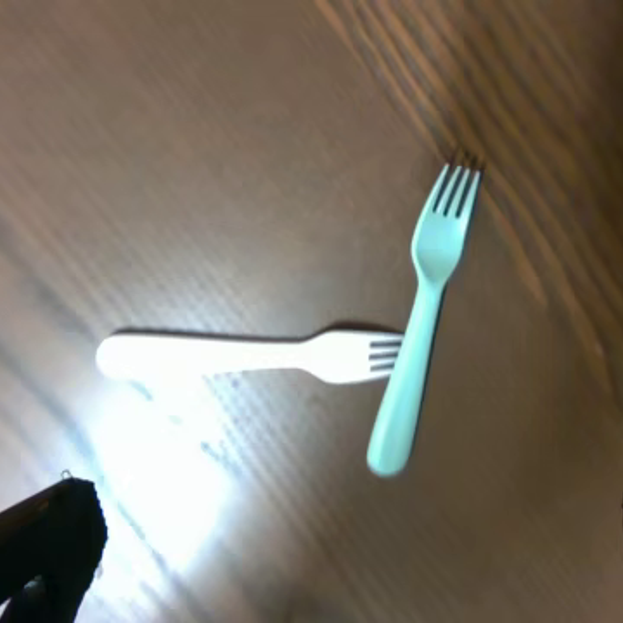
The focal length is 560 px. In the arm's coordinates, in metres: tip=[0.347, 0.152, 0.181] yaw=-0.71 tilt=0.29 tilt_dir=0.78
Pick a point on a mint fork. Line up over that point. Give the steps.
Mint fork: at (450, 201)
Going straight down, the gripper lands at: (345, 316)
Offset right in the image ≈ 0.050 m
Offset up in the image ≈ 0.058 m
Image right, in the arm's axes = (cos(yaw), sin(yaw)) = (cos(-0.71), sin(-0.71)) = (0.758, -0.652)
Image up, in the arm's axes = (-sin(yaw), cos(yaw)) = (0.652, 0.758)
Move = offset right × image right + offset up × image up = 0.050 × (0.758, -0.652) + 0.058 × (0.652, 0.758) = (0.076, 0.011) m
Goal = tip + move = (0.347, 0.152) + (0.076, 0.011) = (0.423, 0.163) m
Distance to move = √(0.076² + 0.011²) = 0.077 m
Lined up already (within 0.02 m)? 0.077 ≥ 0.02, so no
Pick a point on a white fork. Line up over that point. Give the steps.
White fork: at (343, 355)
Going straight down, the gripper lands at: (345, 316)
Offset right in the image ≈ 0.000 m
Offset up in the image ≈ -0.020 m
Image right, in the arm's axes = (cos(yaw), sin(yaw)) = (cos(-0.71), sin(-0.71)) = (0.758, -0.652)
Image up, in the arm's axes = (-sin(yaw), cos(yaw)) = (0.652, 0.758)
Move = offset right × image right + offset up × image up = 0.000 × (0.758, -0.652) + (-0.020) × (0.652, 0.758) = (-0.013, -0.015) m
Goal = tip + move = (0.347, 0.152) + (-0.013, -0.015) = (0.334, 0.137) m
Distance to move = √((-0.013)² + (-0.015)²) = 0.01985 m
Lined up already (within 0.02 m)? 0.01985 < 0.02, so yes
